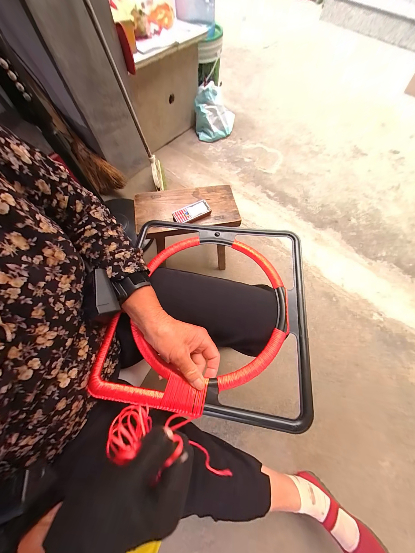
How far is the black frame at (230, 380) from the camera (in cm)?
31.5
